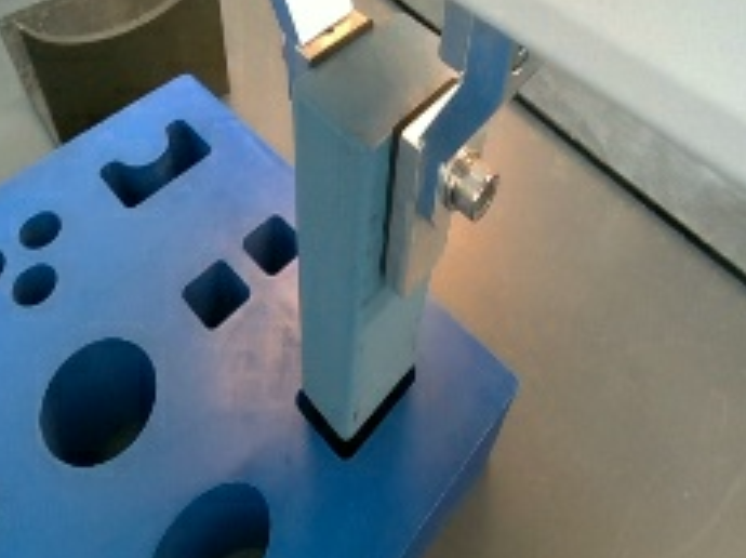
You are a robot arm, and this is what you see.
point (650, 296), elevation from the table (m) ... 0.00
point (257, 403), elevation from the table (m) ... 0.05
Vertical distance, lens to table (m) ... 0.22
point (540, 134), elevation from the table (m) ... 0.00
